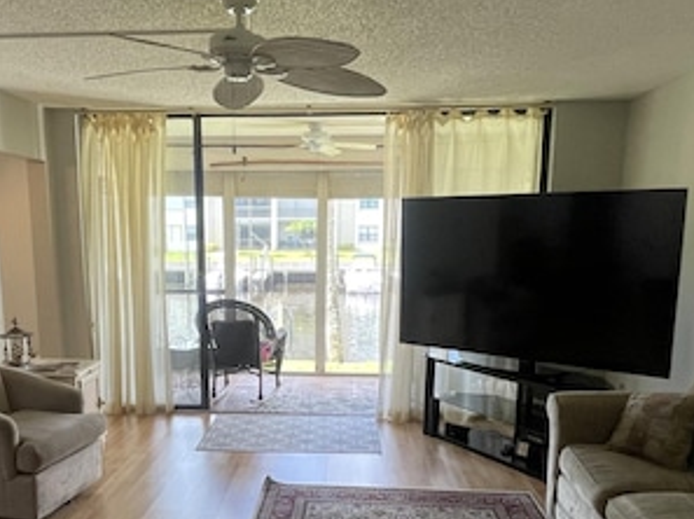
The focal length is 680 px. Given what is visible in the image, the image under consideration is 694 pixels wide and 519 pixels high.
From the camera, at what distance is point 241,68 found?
2750 millimetres

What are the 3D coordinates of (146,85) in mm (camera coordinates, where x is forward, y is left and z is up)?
(4577, 1324, 1093)

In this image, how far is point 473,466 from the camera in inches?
174

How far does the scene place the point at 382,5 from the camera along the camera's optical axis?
3.08 meters

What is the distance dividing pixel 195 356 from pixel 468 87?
301 cm

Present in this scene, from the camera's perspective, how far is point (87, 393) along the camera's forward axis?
4.30 m

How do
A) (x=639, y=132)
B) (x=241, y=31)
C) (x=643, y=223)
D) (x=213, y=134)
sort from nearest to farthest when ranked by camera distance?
(x=241, y=31) < (x=643, y=223) < (x=639, y=132) < (x=213, y=134)

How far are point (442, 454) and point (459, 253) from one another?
1.38 meters

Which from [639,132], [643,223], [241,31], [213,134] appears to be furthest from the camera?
[213,134]

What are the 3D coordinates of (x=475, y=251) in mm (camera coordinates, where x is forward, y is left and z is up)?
(4655, -827, 19)

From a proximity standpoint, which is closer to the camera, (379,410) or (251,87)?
(251,87)

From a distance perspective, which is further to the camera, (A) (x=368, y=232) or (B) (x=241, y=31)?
(A) (x=368, y=232)

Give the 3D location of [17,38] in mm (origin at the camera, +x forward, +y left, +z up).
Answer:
(3385, 1601, 1038)

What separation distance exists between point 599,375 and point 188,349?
326cm

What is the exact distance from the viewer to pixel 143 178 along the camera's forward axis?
543 cm

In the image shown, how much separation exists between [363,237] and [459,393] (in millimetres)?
2499

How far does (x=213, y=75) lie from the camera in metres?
4.34

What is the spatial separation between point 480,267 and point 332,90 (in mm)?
1949

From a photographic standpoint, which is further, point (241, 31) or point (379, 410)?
point (379, 410)

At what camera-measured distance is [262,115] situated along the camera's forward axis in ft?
17.3

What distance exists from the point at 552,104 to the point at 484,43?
1.83 metres

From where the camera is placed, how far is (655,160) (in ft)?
15.9

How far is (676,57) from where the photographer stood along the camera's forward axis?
4056 mm
